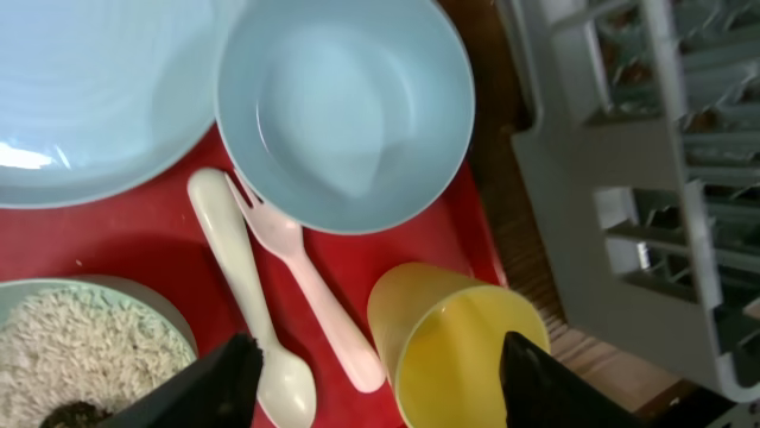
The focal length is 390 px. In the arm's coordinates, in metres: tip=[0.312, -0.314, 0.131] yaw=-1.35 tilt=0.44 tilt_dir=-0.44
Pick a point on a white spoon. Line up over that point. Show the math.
White spoon: at (286, 382)
Going straight down, the gripper lands at: (314, 249)
Error right in the image ≈ -0.017 m
Error up in the image ≈ -0.073 m
Image right, in the arm's axes = (cos(yaw), sin(yaw)) = (cos(-1.35), sin(-1.35)) = (0.219, -0.976)
Image up, in the arm's axes = (-sin(yaw), cos(yaw)) = (0.976, 0.219)
Move = error right * image right + error up * image up = -0.017 * (0.219, -0.976) + (-0.073) * (0.976, 0.219) = (-0.075, 0.001) m
New position = tip + move = (0.312, -0.314) + (-0.075, 0.001) = (0.237, -0.313) m
Distance to move = sqrt((-0.075)^2 + 0.001^2) = 0.075 m
Already lined up (within 0.02 m)? 0.075 >= 0.02, so no
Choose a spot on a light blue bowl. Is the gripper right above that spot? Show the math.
Light blue bowl: at (347, 94)
Going straight down, the gripper lands at: (314, 249)
Error right in the image ≈ 0.019 m
Error up in the image ≈ 0.087 m
Image right, in the arm's axes = (cos(yaw), sin(yaw)) = (cos(-1.35), sin(-1.35)) = (0.219, -0.976)
Image up, in the arm's axes = (-sin(yaw), cos(yaw)) = (0.976, 0.219)
Move = error right * image right + error up * image up = 0.019 * (0.219, -0.976) + 0.087 * (0.976, 0.219) = (0.089, 0.001) m
New position = tip + move = (0.312, -0.314) + (0.089, 0.001) = (0.401, -0.313) m
Distance to move = sqrt(0.089^2 + 0.001^2) = 0.089 m
Lined up (within 0.02 m)? 0.089 >= 0.02, so no
